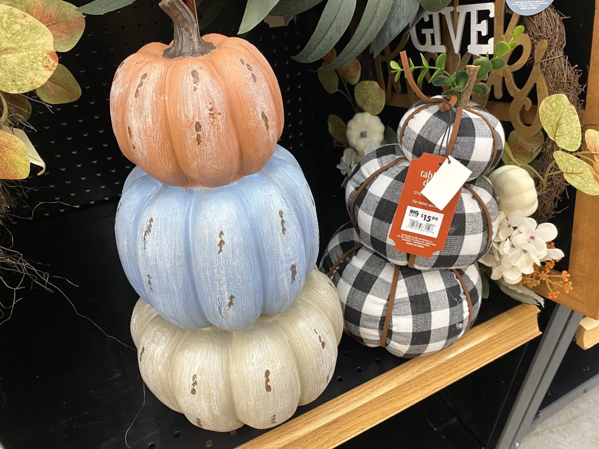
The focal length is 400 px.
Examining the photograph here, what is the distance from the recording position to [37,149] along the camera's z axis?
2.20 ft

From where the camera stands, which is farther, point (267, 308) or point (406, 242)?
point (406, 242)

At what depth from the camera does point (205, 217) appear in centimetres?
38

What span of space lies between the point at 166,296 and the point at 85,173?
17.3 inches

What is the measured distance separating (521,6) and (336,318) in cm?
48

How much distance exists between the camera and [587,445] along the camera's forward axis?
105cm

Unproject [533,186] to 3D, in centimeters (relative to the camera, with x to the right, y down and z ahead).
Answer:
(34, -6, 58)

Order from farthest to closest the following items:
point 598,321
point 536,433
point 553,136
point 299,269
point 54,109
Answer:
point 536,433 → point 598,321 → point 54,109 → point 553,136 → point 299,269

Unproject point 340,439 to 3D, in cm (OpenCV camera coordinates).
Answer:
(6, 29, 55)

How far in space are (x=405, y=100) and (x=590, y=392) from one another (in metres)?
1.07

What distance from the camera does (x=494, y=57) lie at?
20.5 inches

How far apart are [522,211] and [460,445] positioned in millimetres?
700

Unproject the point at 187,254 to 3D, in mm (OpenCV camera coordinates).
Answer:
(-109, 29, 395)

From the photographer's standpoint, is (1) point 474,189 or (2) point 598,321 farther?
(2) point 598,321

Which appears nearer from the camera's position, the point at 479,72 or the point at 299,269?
the point at 299,269

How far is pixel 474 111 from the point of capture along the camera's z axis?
51 centimetres

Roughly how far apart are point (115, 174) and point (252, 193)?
0.47m

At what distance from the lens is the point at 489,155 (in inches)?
19.8

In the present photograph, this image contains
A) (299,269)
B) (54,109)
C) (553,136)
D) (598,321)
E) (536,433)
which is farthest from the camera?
(536,433)

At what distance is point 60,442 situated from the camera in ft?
1.65

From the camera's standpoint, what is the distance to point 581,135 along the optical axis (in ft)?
1.71

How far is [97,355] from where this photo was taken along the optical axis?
0.60 m

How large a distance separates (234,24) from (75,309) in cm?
56
